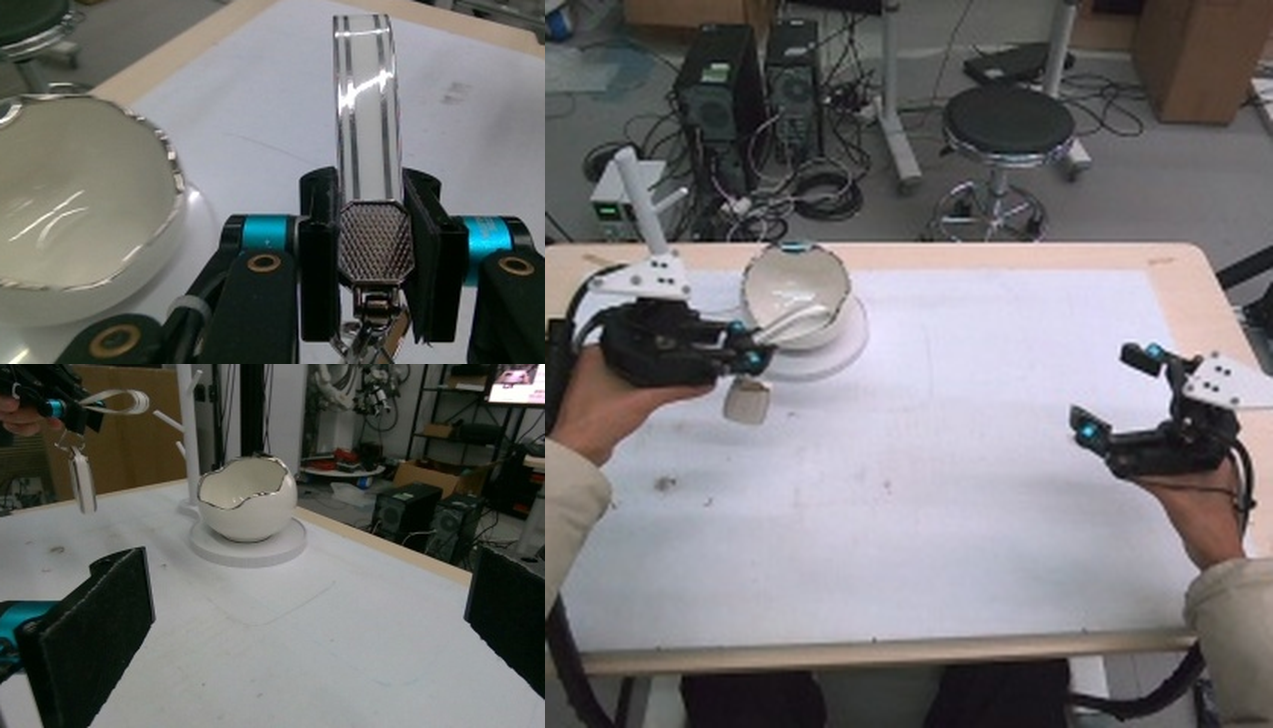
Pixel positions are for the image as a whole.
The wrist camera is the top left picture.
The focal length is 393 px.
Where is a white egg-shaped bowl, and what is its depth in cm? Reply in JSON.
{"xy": [53, 202], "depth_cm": 25.2}
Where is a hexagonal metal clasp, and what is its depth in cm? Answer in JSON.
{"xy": [375, 241], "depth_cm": 8.8}
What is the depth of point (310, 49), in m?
0.506
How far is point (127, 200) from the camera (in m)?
0.263
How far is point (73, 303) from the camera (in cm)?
19.3
